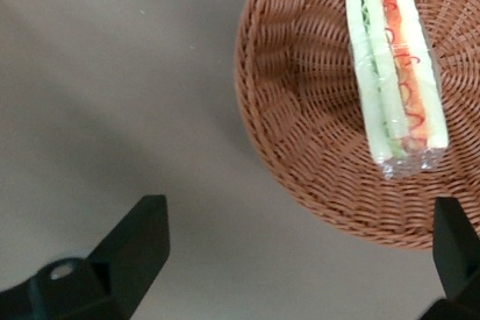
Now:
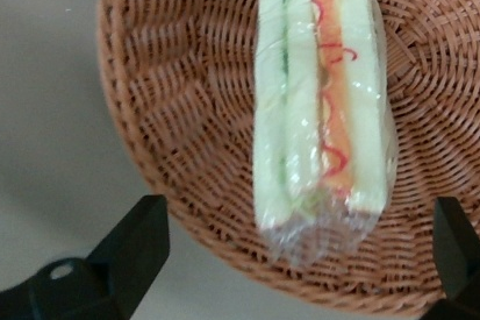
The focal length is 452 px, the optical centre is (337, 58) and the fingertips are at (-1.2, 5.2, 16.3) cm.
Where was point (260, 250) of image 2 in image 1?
[345, 209]
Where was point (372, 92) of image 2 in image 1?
[432, 80]
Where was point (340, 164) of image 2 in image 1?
[419, 122]
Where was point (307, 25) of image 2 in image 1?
[385, 44]
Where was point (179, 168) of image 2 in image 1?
[286, 152]
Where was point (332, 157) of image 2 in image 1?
[414, 119]
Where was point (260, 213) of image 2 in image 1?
[376, 155]
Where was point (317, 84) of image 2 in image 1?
[397, 79]
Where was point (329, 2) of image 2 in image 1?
[398, 29]
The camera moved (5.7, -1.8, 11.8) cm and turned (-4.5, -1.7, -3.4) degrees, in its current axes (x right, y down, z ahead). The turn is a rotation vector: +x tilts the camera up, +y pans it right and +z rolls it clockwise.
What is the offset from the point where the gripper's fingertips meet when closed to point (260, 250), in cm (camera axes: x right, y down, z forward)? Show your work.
Match in image 1: (345, 209)
Lens distortion: small
Corrected for the turn = (345, 209) rotated by (4.5, 1.7, 3.4) degrees = (350, 171)
Parallax in x = 350 - 260 = 90 px
Pixels from centre = 350 - 337 = 13 px
Depth = (focal length * move right - pixels from centre * move ahead) / parallax = (452 * 5.7 - 13 * 11.8) / 90 = (2576.4 - 153.4) / 90 = 2423 / 90 = 26.9 cm
Right of the camera = (x - centre x) * depth / focal length = (260 - 337) * 26.9 / 452 = -4.6 cm
Down from the camera = (y - centre y) * depth / focal length = (250 - 58) * 26.9 / 452 = 11.4 cm
Offset = (right, down, depth) - fingertips = (-4.6, 11.4, 26.9) - (-1.2, 5.2, 16.3) = (-3.4, 6.2, 10.6) cm
Between the fingers? no
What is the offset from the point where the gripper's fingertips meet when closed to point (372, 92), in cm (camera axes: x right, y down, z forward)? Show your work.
Match in image 1: (432, 80)
Lens distortion: small
Corrected for the turn = (432, 80) rotated by (4.5, 1.7, 3.4) degrees = (446, 51)
Parallax in x = 446 - 372 = 74 px
Pixels from centre = 446 - 337 = 109 px
Depth = (focal length * move right - pixels from centre * move ahead) / parallax = (452 * 5.7 - 109 * 11.8) / 74 = (2576.4 - 1286.2) / 74 = 1290.2 / 74 = 17.4 cm
Right of the camera = (x - centre x) * depth / focal length = (372 - 337) * 17.4 / 452 = 1.3 cm
Down from the camera = (y - centre y) * depth / focal length = (92 - 58) * 17.4 / 452 = 1.3 cm
Offset = (right, down, depth) - fingertips = (1.3, 1.3, 17.4) - (-1.2, 5.2, 16.3) = (2.5, -3.9, 1.1) cm
Between the fingers? no
